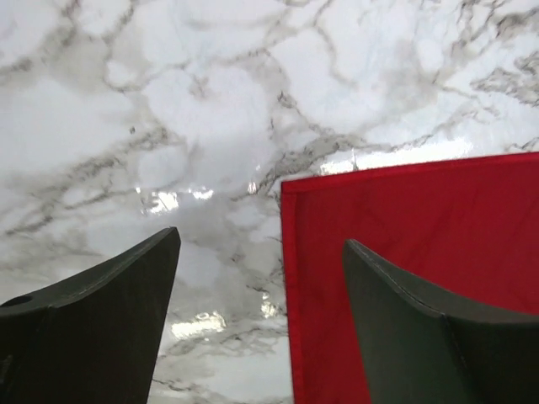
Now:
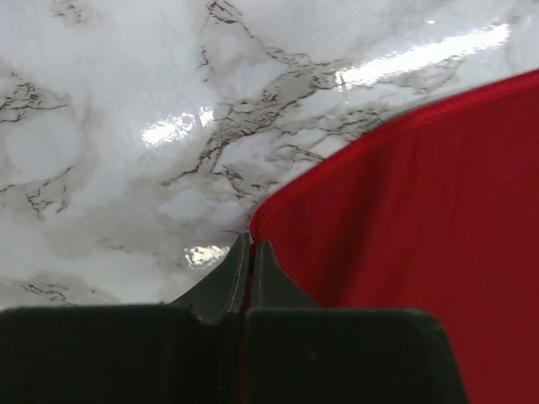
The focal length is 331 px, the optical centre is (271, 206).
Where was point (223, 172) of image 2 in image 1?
[273, 196]
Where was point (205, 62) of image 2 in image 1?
[272, 127]
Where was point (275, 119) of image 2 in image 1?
[310, 165]
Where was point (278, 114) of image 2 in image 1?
[312, 163]
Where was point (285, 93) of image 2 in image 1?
[318, 150]
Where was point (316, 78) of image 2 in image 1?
[337, 144]
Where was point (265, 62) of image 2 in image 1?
[307, 131]
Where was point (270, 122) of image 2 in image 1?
[307, 167]
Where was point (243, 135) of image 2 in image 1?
[289, 173]
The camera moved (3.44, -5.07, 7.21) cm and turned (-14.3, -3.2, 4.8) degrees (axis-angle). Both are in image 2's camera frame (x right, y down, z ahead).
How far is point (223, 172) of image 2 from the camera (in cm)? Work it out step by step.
In image 1: (273, 196)
Lens distortion: small
Corrected for the turn = (273, 196) rotated by (14.3, 3.2, -4.8) degrees = (288, 110)
Parallax in x = 288 − 223 = 65 px
Pixels from centre = 288 − 271 = 17 px
Depth = (focal length × move right − pixels from centre × move ahead) ÷ parallax = (331 × 3.44 − 17 × 7.21) ÷ 65 = (1138.64 − 122.57) ÷ 65 = 1016.07 ÷ 65 = 15.6 cm
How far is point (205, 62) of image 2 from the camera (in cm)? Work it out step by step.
In image 1: (272, 127)
Lens distortion: small
Corrected for the turn = (272, 127) rotated by (14.3, 3.2, -4.8) degrees = (281, 31)
Parallax in x = 281 − 205 = 76 px
Pixels from centre = 281 − 271 = 10 px
Depth = (focal length × move right − pixels from centre × move ahead) ÷ parallax = (331 × 3.44 − 10 × 7.21) ÷ 76 = (1138.64 − 72.1) ÷ 76 = 1066.54 ÷ 76 = 14.0 cm
